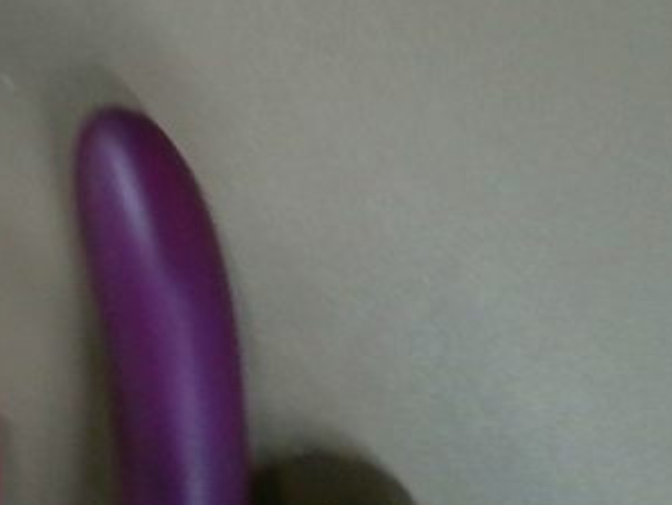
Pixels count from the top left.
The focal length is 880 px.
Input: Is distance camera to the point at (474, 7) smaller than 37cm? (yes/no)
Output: Yes
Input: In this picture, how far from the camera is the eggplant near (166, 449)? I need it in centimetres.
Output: Around 22.5cm
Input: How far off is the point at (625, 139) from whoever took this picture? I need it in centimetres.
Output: Around 27.8cm
